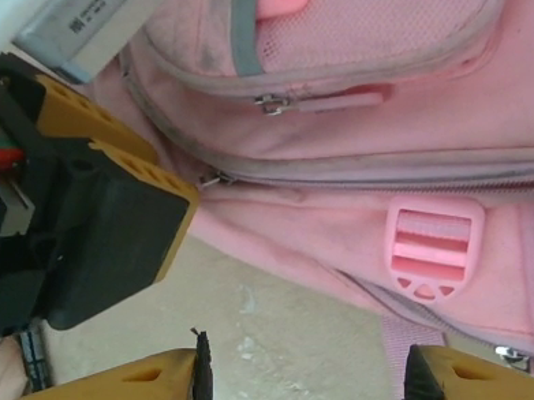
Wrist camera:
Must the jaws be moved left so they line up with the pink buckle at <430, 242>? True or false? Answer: False.
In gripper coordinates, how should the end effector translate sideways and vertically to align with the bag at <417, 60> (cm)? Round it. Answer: The in-plane displacement from the gripper axis to the bag at <417, 60> amounts to 3 cm to the right and 3 cm up.
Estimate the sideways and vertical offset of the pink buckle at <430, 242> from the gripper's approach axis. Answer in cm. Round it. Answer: Go 4 cm to the right and 3 cm down.
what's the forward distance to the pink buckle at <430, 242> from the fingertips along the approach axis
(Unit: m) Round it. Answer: I'd say 0.09 m.
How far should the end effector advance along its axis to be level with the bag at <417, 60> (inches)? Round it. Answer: Roughly 4 in.
